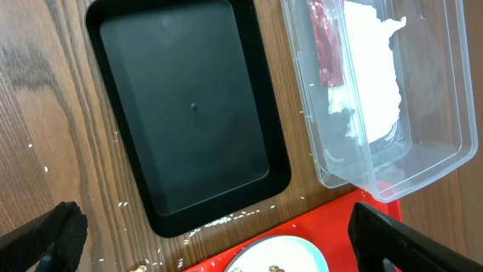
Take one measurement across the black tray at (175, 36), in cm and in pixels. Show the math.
Physical span ≈ 19.6 cm
Opposite edges: (117, 123), (269, 75)
Span in pixels = sqrt((269 - 117)^2 + (123 - 75)^2) = 159 px
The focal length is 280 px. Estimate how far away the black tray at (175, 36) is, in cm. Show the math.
Depth = focal length * physical span / span in pixels = 280 * 19.6 / 159 = 34.5 cm
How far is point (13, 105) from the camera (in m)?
0.293
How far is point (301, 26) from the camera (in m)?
0.387
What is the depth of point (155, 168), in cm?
34.5
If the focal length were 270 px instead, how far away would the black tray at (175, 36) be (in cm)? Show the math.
Depth = focal length * physical span / span in pixels = 270 * 19.6 / 159 = 33.3 cm
